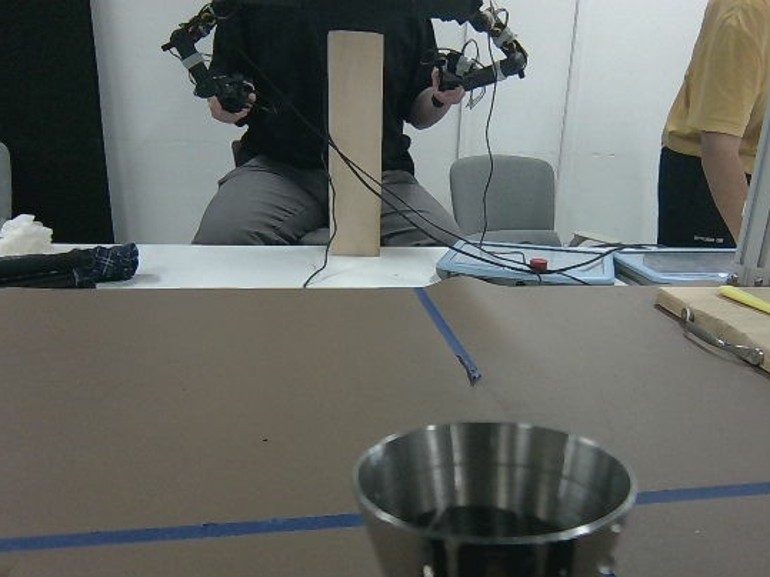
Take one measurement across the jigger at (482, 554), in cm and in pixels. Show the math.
Real span ≈ 3.9 cm
Edges: (376, 554), (609, 554)
Span in pixels = 609 − 376 = 233 px
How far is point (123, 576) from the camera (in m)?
0.268
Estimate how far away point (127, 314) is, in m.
0.571
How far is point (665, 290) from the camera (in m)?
0.666
